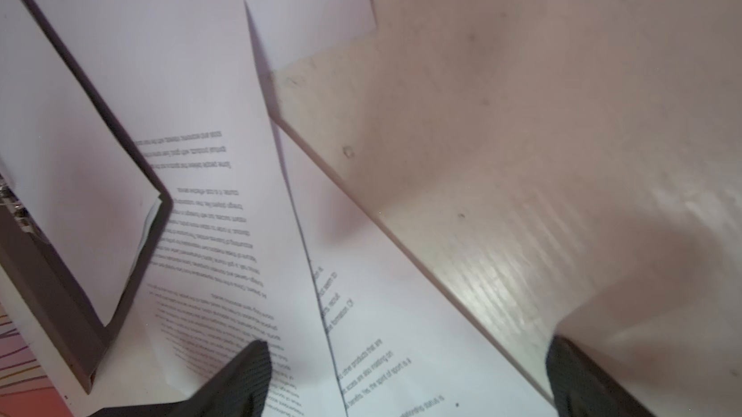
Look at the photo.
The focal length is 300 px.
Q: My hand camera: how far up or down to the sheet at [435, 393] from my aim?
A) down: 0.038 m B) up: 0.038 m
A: A) down: 0.038 m
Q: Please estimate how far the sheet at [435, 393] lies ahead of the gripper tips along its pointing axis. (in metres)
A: 0.012 m
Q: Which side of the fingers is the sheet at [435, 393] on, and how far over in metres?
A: Right: 0.013 m
